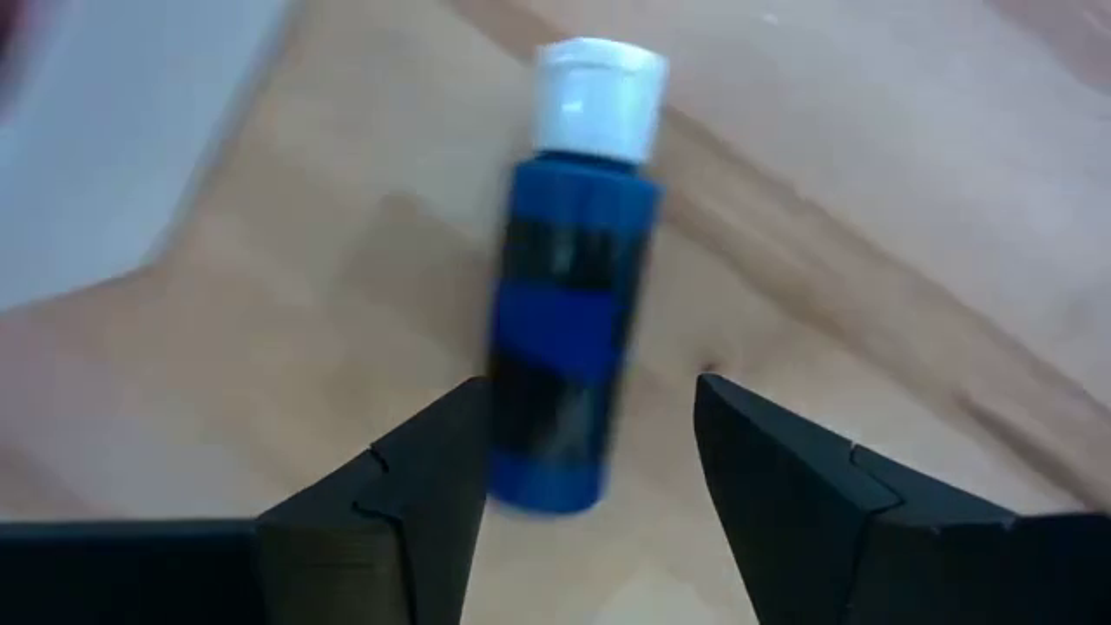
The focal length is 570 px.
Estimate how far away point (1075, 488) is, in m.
0.140
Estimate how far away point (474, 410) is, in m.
0.089
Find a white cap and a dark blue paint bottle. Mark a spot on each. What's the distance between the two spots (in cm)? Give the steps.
White cap: at (599, 75), depth ≈ 11.0 cm
Dark blue paint bottle: at (580, 219), depth ≈ 11.2 cm
Offset in the image plane ≈ 2.8 cm
Depth offset = 11.2 - 11.0 = 0.2 cm
Total distance = √(offset in the image plane² + depth offset²) = √(2.8² + 0.2²) = 2.8 cm
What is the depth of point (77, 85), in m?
0.147
